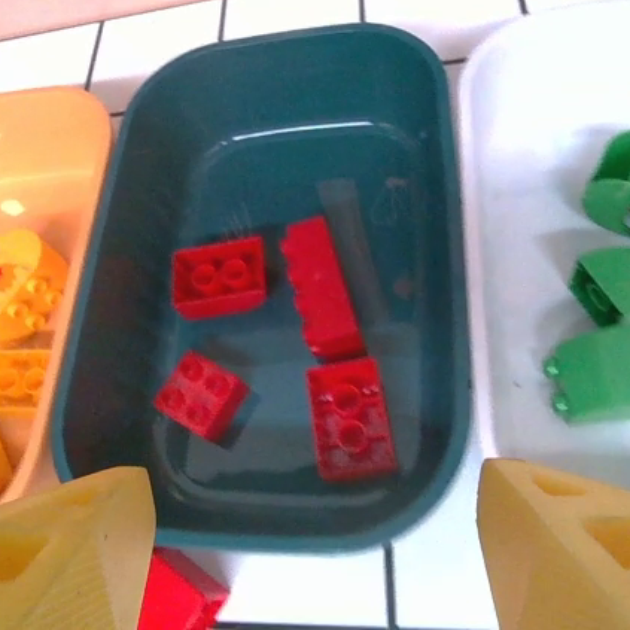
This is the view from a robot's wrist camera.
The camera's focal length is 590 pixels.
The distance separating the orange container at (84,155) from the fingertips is 12.7 inches.
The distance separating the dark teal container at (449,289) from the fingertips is 6.0 inches.
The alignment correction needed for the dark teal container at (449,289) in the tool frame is 2.2 inches right and 1.3 inches down.
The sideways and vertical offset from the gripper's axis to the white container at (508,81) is 4.0 inches right and 1.2 inches up.
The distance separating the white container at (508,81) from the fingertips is 10.2 inches.
